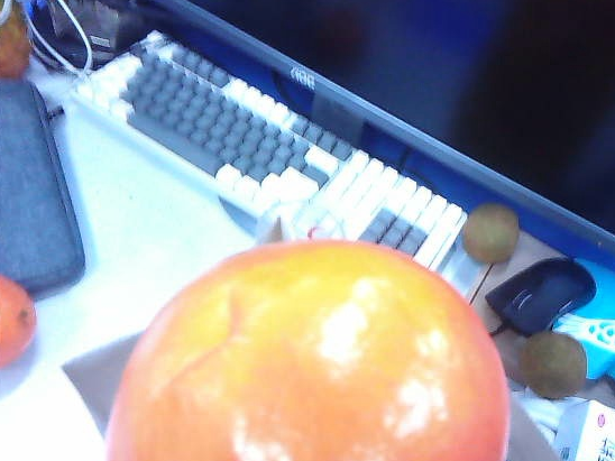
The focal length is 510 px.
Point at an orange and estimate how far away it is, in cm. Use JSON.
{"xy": [309, 386], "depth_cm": 7.9}
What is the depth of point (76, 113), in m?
0.593
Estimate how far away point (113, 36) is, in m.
0.609
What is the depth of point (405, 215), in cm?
55.1
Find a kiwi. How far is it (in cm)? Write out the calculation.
Location: (489, 231)
Edges: (481, 262), (500, 205)
Size in pixels = √((500 - 481)² + (262 - 205)²) = 60 px
Physical size ≈ 6.6 cm
Distance = focal length × physical size / size in pixels = 510 × 6.6 / 60 = 56.1 cm
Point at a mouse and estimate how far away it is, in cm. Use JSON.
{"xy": [542, 294], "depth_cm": 49.9}
